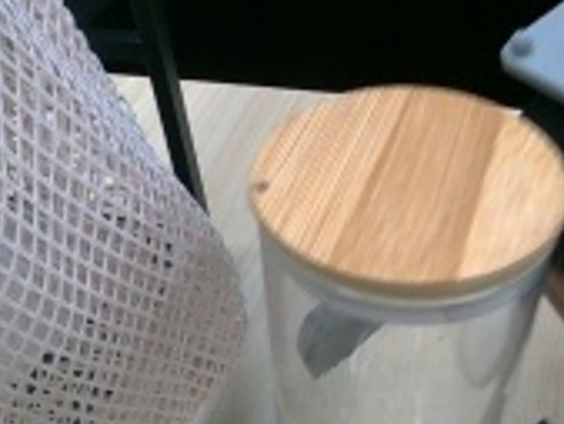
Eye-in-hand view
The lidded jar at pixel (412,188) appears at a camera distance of 6.0 in.
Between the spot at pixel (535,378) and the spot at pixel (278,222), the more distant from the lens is the spot at pixel (535,378).
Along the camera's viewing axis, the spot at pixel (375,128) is 6.7 in out.
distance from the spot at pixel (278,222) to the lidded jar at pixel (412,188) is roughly 1.1 in
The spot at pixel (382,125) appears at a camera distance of 6.7 in.
